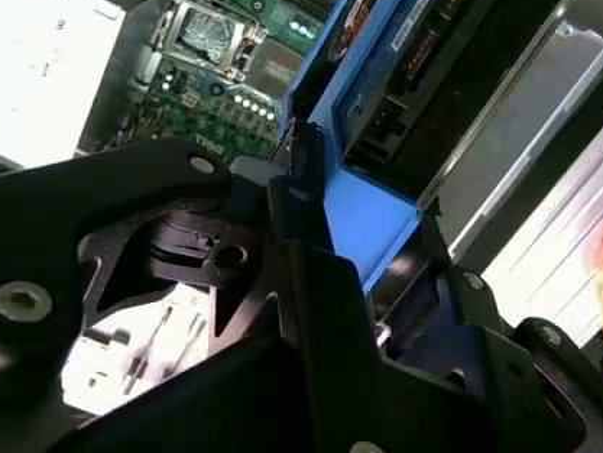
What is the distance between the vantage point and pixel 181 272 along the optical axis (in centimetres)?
10.6

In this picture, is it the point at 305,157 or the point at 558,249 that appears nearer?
the point at 305,157

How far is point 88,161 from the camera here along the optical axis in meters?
0.093

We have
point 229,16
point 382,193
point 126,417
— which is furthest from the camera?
point 229,16

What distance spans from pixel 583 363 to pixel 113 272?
92 mm

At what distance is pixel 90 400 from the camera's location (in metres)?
0.665

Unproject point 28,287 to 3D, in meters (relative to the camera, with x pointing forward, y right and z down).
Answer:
(0.069, -0.032, 0.007)

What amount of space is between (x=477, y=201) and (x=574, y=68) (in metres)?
0.097

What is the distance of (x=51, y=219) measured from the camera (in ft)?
0.259

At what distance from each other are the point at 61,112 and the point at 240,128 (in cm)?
17.2

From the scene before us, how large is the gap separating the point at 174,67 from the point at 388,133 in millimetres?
363

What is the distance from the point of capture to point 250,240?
107 mm

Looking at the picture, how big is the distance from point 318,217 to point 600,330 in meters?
0.598

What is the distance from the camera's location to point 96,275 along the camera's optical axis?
0.090m

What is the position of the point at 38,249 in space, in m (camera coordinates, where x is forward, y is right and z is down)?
(0.074, -0.034, 0.003)

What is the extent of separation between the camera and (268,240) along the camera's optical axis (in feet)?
0.339

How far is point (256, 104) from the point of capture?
18.42 inches

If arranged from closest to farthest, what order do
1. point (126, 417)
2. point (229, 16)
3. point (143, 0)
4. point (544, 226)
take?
point (126, 417)
point (143, 0)
point (229, 16)
point (544, 226)

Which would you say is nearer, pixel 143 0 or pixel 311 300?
pixel 311 300

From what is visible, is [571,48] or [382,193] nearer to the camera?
[382,193]

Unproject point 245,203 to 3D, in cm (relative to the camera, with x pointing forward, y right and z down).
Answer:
(11.0, -1.1, -0.4)

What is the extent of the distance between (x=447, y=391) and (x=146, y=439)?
0.152 ft

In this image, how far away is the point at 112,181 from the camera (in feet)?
0.298
